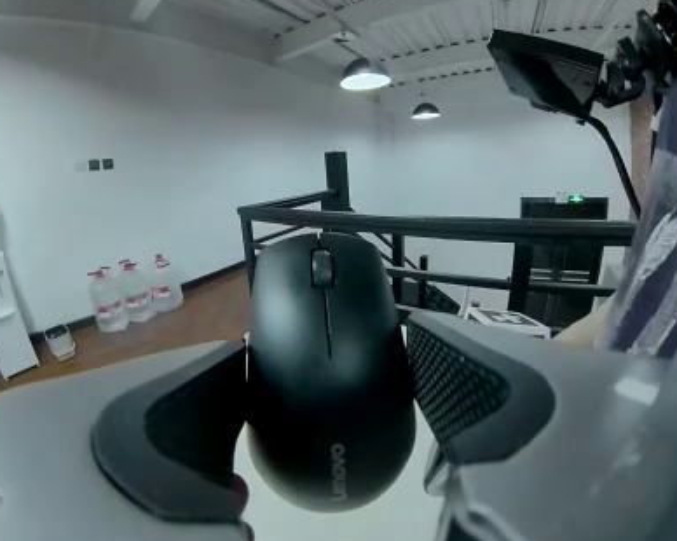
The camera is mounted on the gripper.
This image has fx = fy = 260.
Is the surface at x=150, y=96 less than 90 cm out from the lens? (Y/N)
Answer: N.
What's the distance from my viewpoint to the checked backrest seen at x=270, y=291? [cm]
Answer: I can't spot any checked backrest.
